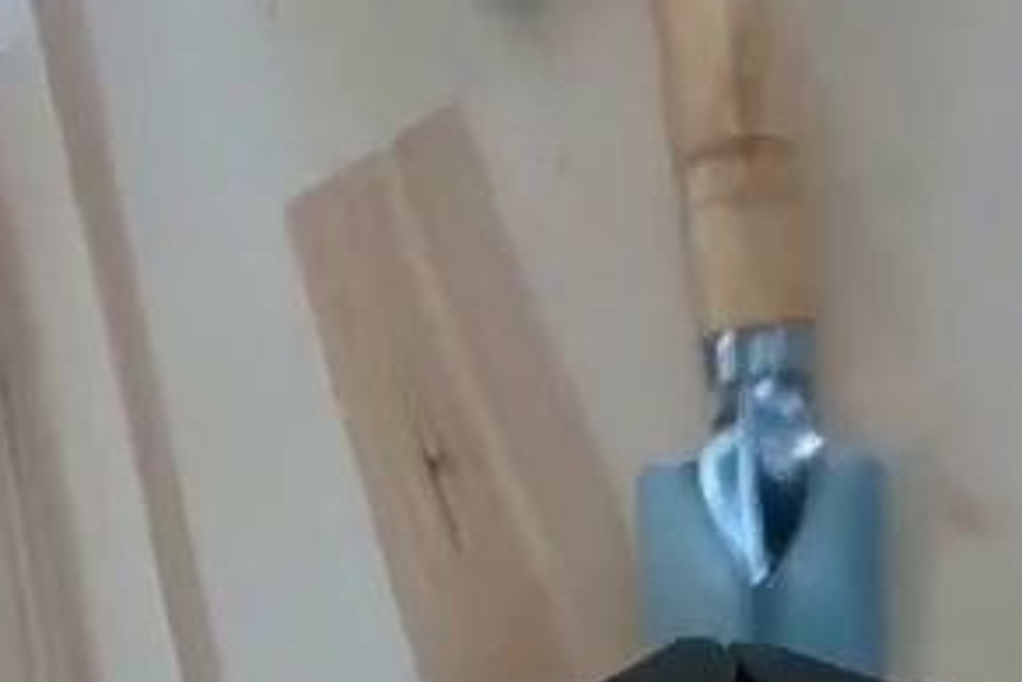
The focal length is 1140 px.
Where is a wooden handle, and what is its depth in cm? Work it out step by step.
Pixel: (733, 89)
Opposite edges: (667, 98), (792, 83)
Apparent size = sqrt((792 - 667)^2 + (98 - 83)^2) = 126 px
Real size ≈ 1.8 cm
Depth = focal length * real size / apparent size = 1140 * 1.8 / 126 = 16.3 cm
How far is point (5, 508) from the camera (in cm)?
21.4
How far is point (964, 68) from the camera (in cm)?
15.3
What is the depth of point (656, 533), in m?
0.153
